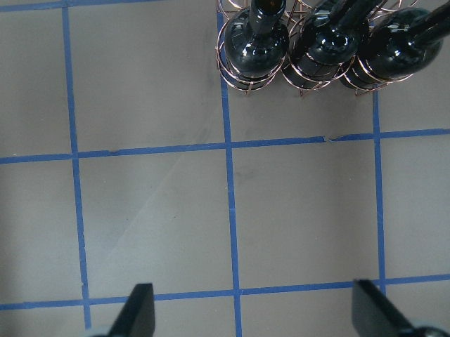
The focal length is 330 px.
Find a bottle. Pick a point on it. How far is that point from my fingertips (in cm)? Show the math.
Where the fingertips would meet: at (251, 288), depth: about 16.0 cm
Bottle: at (328, 38), depth: about 33.7 cm
Ahead = object depth - fingertip depth = 33.7 - 16.0 = 17.7 cm
Right of the fingertips: about 9.2 cm
Down from the fingertips: about -19.3 cm
Total distance = sqrt(ahead^2 + right^2 + down^2) = sqrt(17.7^2 + 9.2^2 + (-19.3)^2) = 27.8 cm
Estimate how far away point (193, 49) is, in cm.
51.3
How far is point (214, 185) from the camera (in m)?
0.524
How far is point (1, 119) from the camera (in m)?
0.516
